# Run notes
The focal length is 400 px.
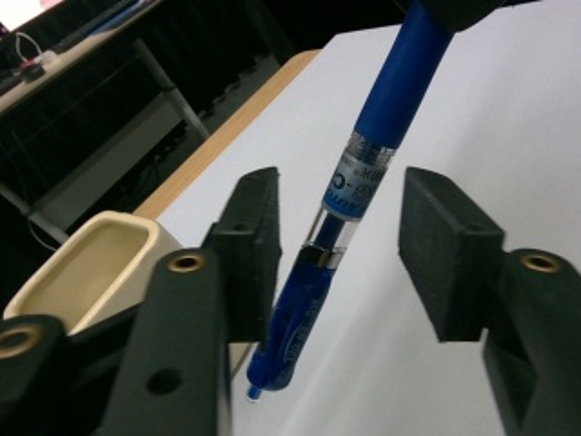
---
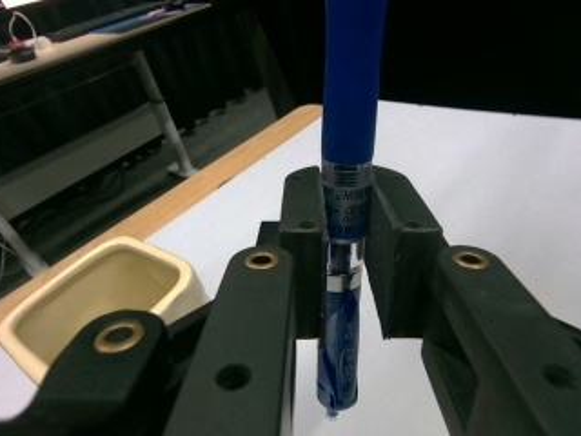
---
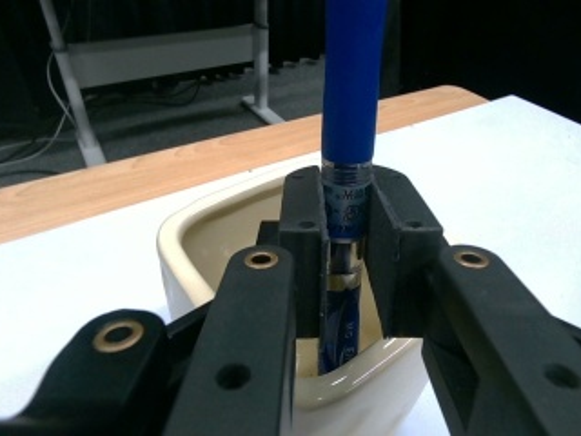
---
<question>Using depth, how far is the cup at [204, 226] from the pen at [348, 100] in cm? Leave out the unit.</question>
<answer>8.0</answer>
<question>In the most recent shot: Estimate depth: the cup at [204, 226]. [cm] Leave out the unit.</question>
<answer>13.8</answer>
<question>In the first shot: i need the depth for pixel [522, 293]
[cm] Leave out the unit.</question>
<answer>6.5</answer>
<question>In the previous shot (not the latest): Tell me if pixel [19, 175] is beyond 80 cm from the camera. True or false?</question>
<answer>true</answer>
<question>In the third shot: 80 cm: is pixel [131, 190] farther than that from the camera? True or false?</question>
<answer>false</answer>
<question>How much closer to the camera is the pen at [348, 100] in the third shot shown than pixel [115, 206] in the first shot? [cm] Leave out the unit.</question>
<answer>204.3</answer>
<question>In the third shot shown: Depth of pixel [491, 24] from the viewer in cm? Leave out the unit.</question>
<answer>106.4</answer>
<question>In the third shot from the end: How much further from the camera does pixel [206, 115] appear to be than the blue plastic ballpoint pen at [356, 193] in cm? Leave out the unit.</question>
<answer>230.6</answer>
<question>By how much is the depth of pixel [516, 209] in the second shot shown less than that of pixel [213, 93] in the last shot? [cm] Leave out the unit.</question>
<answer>171.7</answer>
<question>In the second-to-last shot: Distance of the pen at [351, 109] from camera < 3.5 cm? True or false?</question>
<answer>false</answer>
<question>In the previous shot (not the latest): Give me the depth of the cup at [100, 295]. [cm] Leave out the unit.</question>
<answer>24.4</answer>
